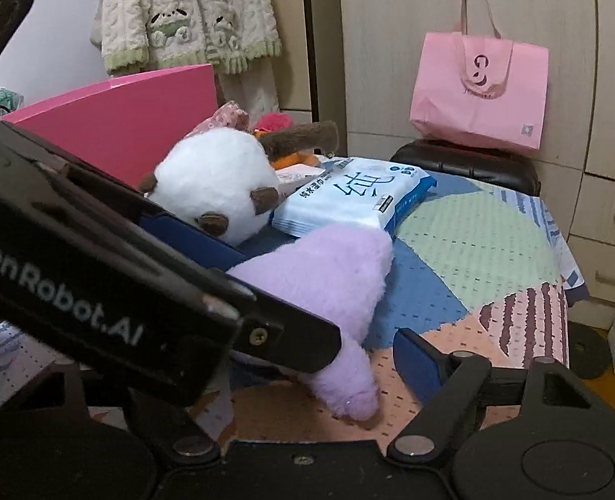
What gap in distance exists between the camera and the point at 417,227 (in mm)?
248

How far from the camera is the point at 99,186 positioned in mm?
134

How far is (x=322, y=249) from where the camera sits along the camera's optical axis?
0.16 m

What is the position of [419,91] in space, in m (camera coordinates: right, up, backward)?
(0.265, 0.373, -0.799)

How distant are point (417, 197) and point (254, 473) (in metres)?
0.25

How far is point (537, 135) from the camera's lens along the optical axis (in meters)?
0.67

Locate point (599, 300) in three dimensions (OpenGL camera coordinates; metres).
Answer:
(0.919, -0.155, -0.904)

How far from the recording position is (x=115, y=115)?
27.3 centimetres

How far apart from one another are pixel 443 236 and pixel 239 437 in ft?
0.59

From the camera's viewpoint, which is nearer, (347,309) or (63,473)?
(63,473)

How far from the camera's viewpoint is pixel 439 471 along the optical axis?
0.05 m

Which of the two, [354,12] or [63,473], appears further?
[354,12]

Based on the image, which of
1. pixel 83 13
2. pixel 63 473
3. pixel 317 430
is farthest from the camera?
pixel 83 13

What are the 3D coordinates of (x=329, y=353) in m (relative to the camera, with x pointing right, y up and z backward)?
(0.007, -0.032, -0.112)

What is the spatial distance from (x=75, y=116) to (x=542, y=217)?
0.39 m

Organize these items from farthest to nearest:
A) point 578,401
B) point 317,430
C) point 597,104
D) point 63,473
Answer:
1. point 597,104
2. point 317,430
3. point 578,401
4. point 63,473

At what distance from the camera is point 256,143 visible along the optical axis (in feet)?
0.74

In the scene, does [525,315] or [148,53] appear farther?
[148,53]

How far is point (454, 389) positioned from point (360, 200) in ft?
0.56

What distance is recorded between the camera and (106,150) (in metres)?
0.28

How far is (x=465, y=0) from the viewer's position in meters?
0.72

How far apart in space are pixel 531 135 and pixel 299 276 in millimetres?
772

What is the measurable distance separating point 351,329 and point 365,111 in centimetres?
99.5
